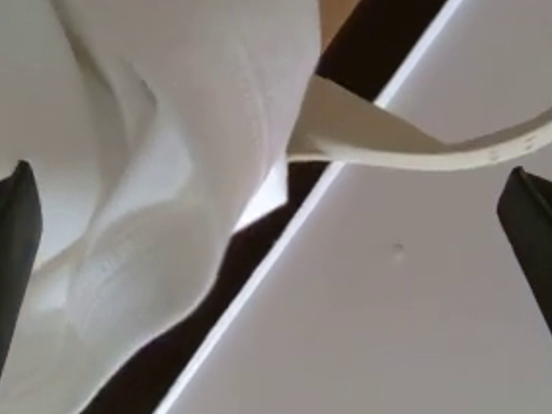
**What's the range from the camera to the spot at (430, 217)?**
589 mm

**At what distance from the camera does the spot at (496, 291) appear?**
539 mm

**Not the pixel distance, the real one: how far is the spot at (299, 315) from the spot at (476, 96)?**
266 mm

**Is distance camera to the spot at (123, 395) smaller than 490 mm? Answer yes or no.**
no

